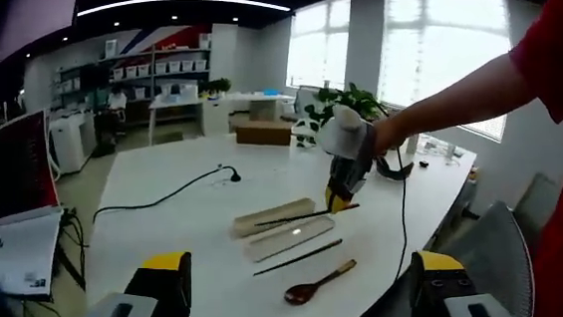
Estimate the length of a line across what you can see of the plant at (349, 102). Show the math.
Physical size ≈ 39.6 cm
Opposite edges: (305, 107), (376, 100)
Apparent size = √((376 - 305)² + (107 - 100)²) = 71 px
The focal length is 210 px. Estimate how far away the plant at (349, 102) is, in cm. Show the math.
Depth = focal length × physical size / apparent size = 210 × 39.6 / 71 = 117.1 cm
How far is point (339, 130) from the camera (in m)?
0.303
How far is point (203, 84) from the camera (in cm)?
319.6
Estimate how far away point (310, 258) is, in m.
0.432
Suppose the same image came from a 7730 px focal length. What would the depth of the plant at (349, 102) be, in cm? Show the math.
Depth = focal length × physical size / apparent size = 7730 × 39.6 / 71 = 4311.4 cm
